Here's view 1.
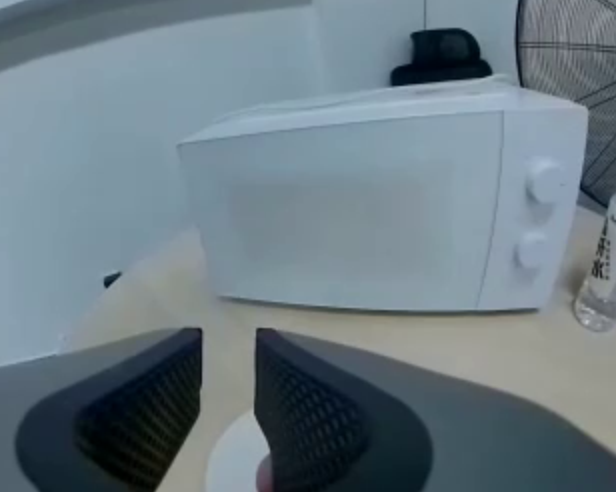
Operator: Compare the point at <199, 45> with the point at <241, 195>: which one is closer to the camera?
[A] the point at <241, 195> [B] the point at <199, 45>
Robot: A
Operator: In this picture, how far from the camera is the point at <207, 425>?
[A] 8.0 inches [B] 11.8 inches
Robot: B
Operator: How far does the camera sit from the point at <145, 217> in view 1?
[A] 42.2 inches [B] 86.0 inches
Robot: A
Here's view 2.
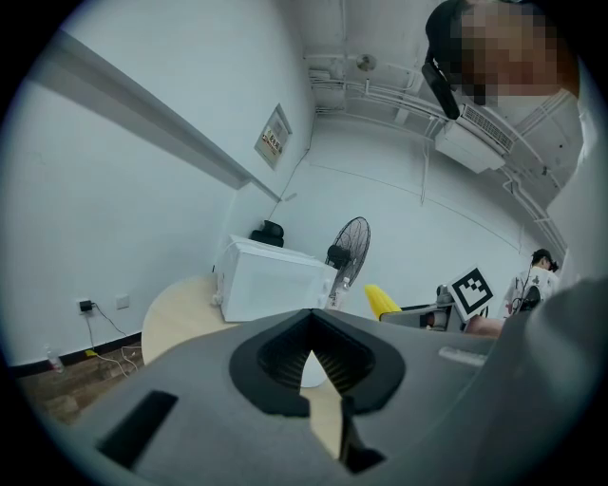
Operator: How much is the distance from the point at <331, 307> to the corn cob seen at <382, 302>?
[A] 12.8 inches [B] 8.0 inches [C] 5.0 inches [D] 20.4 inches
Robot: D
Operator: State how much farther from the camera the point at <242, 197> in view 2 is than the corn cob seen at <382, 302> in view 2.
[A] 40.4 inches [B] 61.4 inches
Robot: A
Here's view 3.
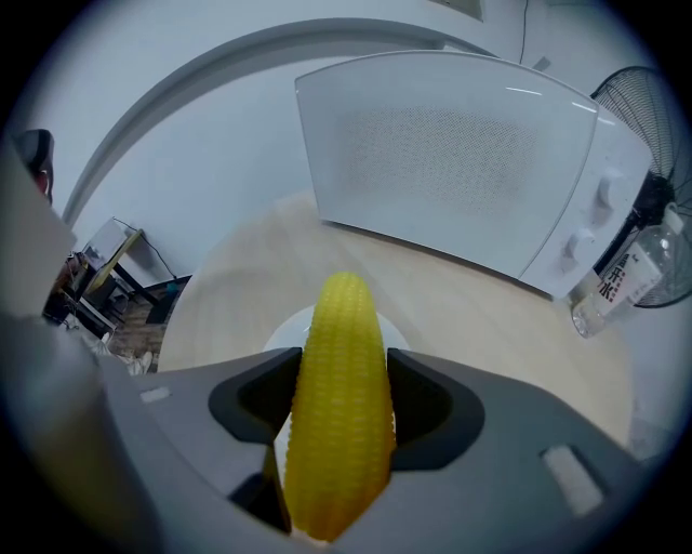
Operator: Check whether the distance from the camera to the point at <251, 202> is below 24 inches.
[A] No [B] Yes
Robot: A
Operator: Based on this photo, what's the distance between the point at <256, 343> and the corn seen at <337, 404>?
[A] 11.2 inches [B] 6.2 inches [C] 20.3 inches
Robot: B
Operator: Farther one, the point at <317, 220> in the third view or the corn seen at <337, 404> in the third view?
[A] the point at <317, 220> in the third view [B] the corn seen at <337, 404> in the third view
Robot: A
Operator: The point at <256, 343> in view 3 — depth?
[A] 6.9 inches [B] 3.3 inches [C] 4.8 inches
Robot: A
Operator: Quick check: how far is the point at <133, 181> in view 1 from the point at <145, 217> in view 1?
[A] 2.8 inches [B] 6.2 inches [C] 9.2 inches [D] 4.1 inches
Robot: B
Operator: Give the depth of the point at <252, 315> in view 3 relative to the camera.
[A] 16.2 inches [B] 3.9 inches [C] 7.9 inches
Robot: C
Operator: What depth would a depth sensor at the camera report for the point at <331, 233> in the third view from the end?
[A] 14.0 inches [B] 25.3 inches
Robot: A
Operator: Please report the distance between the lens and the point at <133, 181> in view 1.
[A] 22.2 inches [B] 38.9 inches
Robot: B
